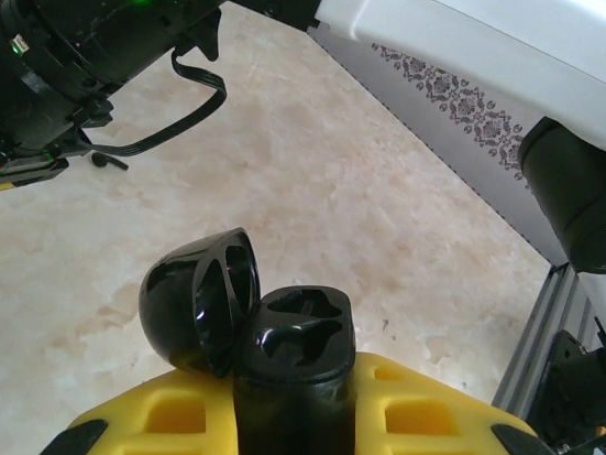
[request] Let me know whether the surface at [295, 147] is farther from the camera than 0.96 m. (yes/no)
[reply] No
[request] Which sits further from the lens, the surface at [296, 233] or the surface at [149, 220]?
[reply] It's the surface at [296, 233].
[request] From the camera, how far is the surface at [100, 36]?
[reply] 0.179 m.
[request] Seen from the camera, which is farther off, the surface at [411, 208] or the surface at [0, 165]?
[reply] The surface at [411, 208] is deeper.
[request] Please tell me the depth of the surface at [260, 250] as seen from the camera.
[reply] The surface at [260, 250] sits about 0.423 m away.
